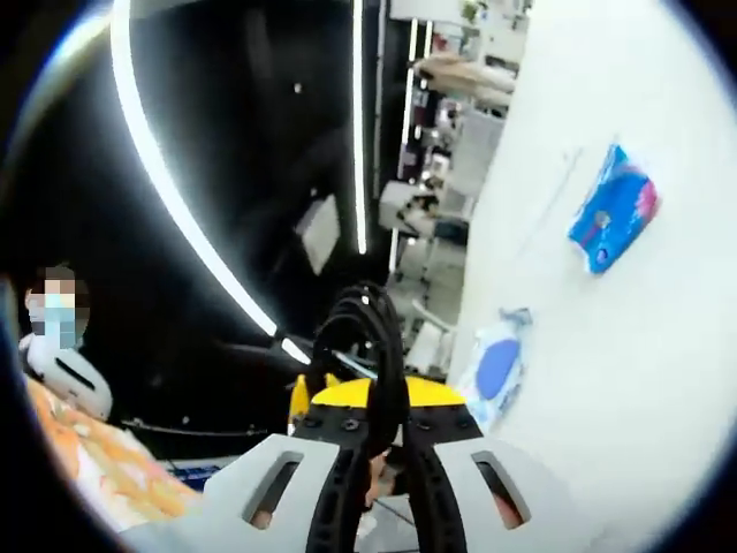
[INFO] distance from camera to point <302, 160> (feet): 9.1
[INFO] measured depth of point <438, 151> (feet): 11.2
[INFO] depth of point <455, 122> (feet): 8.4
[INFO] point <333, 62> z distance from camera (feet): 7.8
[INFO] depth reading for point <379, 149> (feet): 13.9
